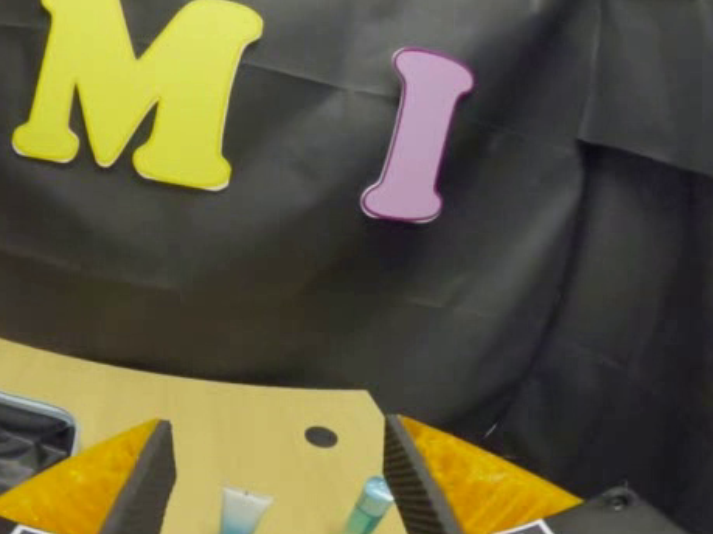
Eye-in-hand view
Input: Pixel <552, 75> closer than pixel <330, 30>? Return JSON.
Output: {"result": false}
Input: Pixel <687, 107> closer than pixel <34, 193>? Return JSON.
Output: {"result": false}
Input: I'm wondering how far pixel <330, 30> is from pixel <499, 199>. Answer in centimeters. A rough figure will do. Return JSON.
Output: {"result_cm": 45}
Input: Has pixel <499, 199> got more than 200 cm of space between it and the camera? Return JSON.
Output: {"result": false}
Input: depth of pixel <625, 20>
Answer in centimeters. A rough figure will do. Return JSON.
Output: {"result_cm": 85}
